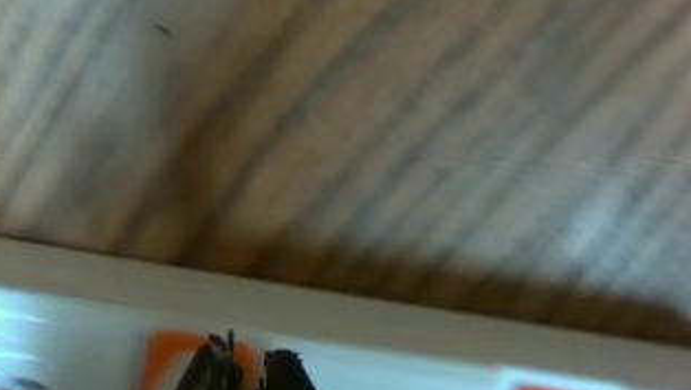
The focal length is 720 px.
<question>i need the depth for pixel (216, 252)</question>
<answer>Pixel (216, 252) sits about 0.120 m away.</answer>
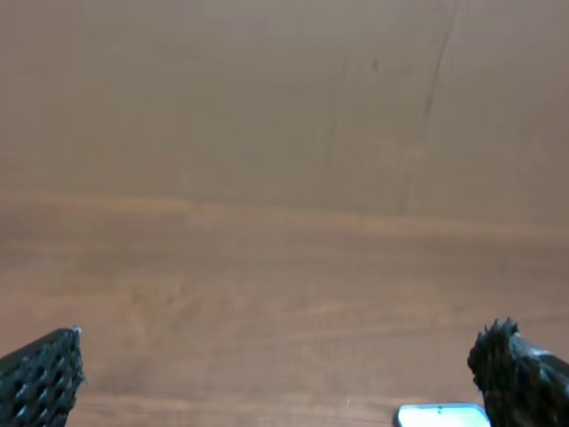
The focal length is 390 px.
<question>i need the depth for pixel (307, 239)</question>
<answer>Pixel (307, 239) sits about 0.553 m away.</answer>
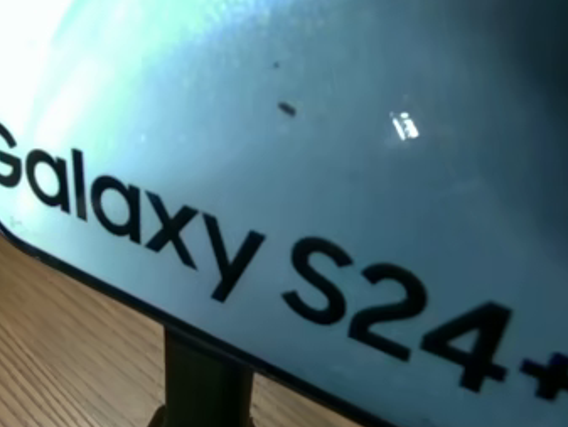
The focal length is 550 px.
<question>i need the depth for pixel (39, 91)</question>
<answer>Pixel (39, 91) sits about 0.056 m away.</answer>
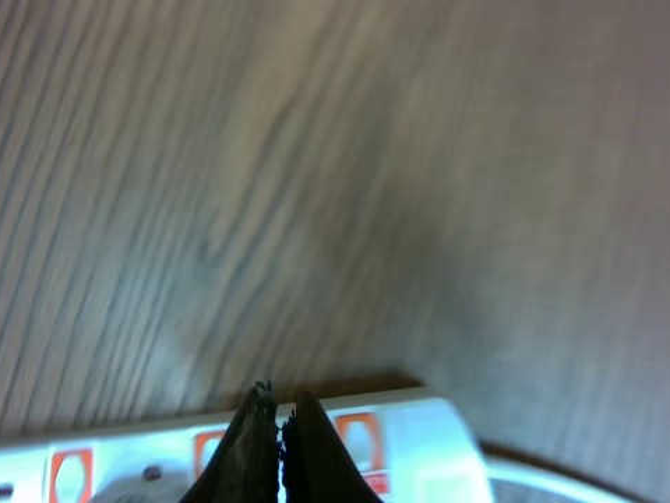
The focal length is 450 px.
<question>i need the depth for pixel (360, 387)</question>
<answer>Pixel (360, 387) sits about 0.198 m away.</answer>
